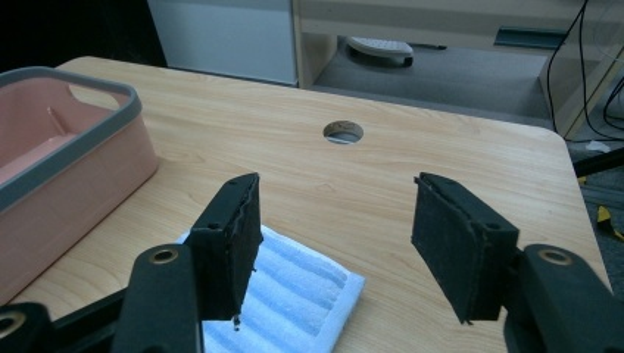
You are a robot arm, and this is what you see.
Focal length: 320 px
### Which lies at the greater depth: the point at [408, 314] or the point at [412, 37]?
The point at [412, 37].

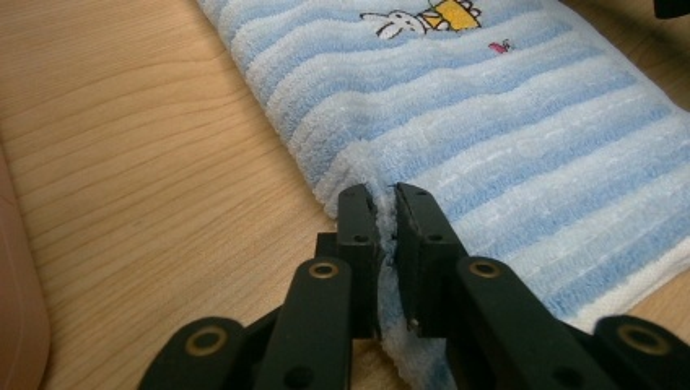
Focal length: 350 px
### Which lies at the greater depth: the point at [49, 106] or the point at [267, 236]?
The point at [49, 106].

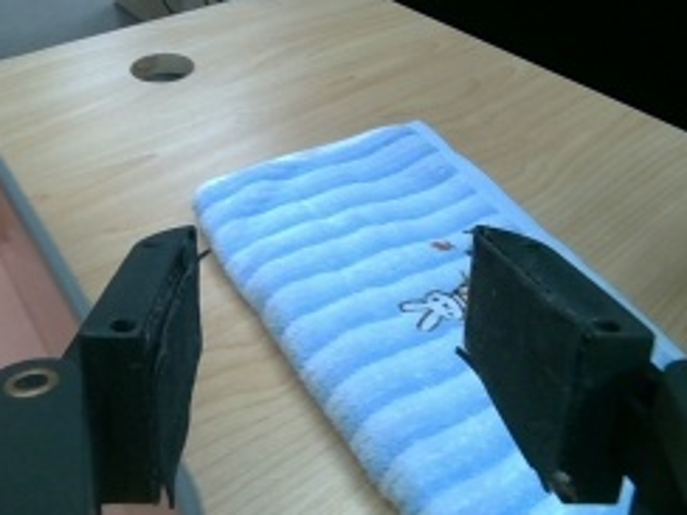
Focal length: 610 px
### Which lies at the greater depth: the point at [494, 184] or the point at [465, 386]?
The point at [494, 184].

